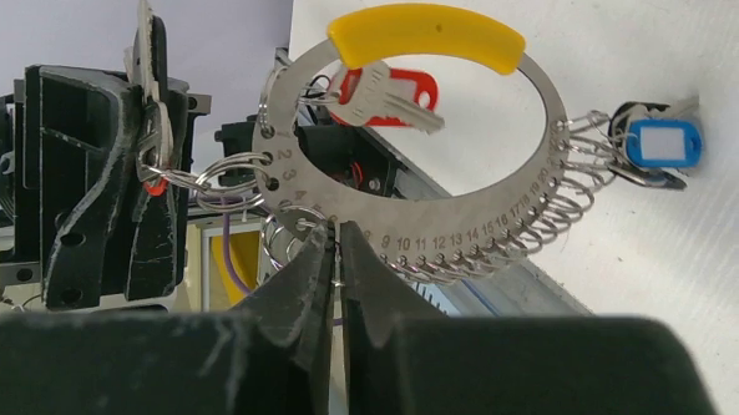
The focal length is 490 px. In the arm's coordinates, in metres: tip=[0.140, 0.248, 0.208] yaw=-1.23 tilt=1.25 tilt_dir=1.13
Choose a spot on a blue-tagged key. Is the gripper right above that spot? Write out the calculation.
Blue-tagged key: at (657, 142)
Going straight down, the gripper lands at: (708, 182)
Error right in the image ≈ -0.009 m
Error up in the image ≈ 0.019 m
Image right, in the arm's axes = (cos(yaw), sin(yaw)) = (cos(-1.23), sin(-1.23)) = (0.334, -0.942)
Image up, in the arm's axes = (-sin(yaw), cos(yaw)) = (0.942, 0.334)
Move = error right × image right + error up × image up = -0.009 × (0.334, -0.942) + 0.019 × (0.942, 0.334) = (0.015, 0.015) m
Target = tip + move = (0.140, 0.248) + (0.015, 0.015) = (0.155, 0.263) m
Distance to move = √(0.015² + 0.015²) = 0.021 m
Lined up (within 0.02 m)? 0.021 ≥ 0.02, so no
